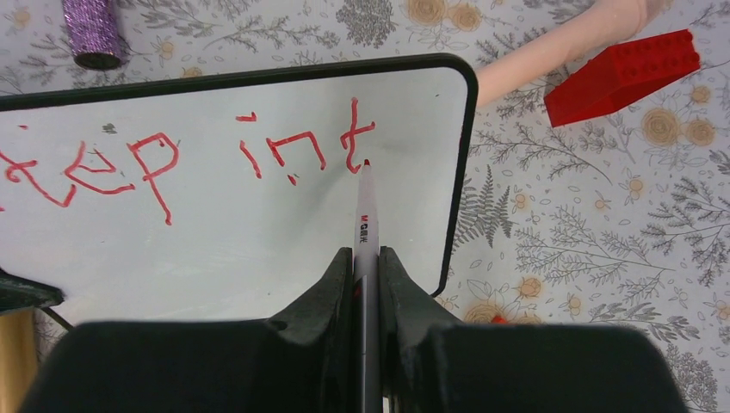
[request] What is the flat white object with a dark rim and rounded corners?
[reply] A whiteboard
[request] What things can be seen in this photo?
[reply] A whiteboard with red writing, a white marker in a black gripper, a red block, a peach tube and a purple glittery cylinder lie on or above a floral cloth.
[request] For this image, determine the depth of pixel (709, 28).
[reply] approximately 37.9 cm
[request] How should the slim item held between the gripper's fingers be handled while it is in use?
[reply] Grip it firmly and press its tip lightly
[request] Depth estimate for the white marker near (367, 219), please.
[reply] approximately 15.7 cm
